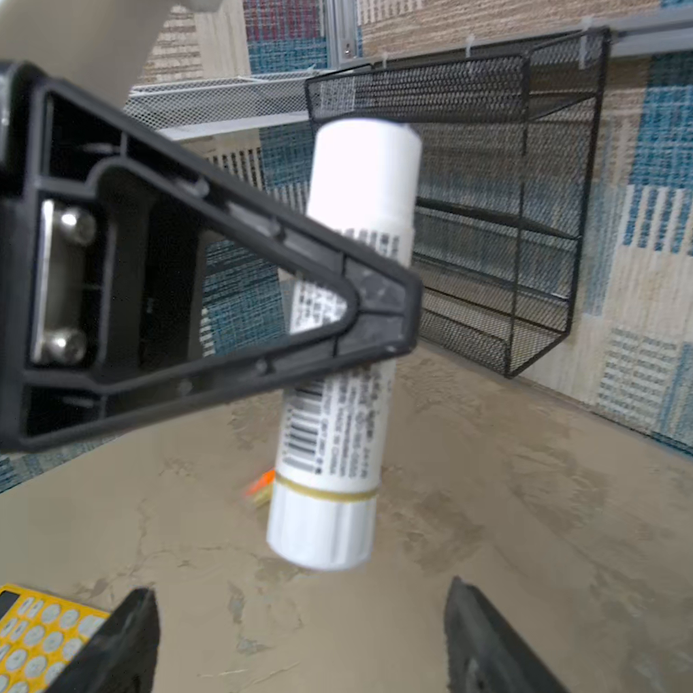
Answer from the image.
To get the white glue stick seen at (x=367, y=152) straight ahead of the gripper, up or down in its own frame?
Up
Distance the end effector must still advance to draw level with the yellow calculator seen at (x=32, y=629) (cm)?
About 19.5 centimetres
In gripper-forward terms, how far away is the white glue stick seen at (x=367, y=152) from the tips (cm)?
About 4.1 centimetres
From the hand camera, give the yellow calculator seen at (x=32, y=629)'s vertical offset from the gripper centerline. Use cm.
28.7 centimetres down
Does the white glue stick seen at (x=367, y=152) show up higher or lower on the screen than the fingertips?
Higher
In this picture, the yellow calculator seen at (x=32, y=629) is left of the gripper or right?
Left
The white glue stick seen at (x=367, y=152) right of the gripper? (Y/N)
Y
